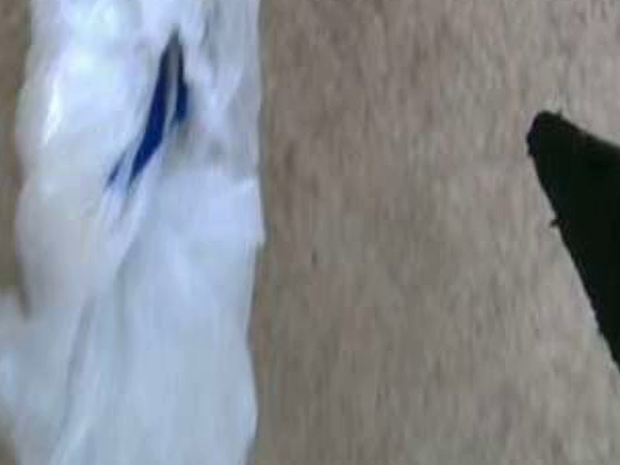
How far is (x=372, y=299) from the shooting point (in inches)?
7.82

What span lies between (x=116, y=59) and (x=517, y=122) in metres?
0.124

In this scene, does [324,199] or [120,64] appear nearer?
[120,64]

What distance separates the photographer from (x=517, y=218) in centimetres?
20.7

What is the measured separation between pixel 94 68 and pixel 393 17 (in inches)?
3.76

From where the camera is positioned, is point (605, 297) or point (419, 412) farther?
point (419, 412)

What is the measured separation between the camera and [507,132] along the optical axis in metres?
0.206

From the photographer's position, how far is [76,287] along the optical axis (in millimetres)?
144

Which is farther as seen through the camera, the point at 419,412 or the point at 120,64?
the point at 419,412

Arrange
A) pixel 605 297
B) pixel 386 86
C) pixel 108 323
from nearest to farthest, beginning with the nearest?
pixel 605 297, pixel 108 323, pixel 386 86

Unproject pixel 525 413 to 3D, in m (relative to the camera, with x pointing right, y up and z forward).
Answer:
(0.062, -0.039, 0.210)

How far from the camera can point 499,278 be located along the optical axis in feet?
0.677

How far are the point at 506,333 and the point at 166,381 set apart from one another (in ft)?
0.340

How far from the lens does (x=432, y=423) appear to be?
0.669 ft

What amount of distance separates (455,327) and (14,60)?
0.139 meters

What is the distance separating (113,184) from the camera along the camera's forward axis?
14.1 cm

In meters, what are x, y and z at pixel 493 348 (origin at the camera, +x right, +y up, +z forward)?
(0.052, -0.025, 0.207)

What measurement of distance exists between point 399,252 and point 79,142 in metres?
0.099

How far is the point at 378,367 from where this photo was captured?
200mm

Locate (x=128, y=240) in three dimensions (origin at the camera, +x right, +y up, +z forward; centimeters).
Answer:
(-4.1, -0.1, 14.7)

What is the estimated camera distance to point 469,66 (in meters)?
0.203

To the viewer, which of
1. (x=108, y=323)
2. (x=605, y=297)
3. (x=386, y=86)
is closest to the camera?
(x=605, y=297)
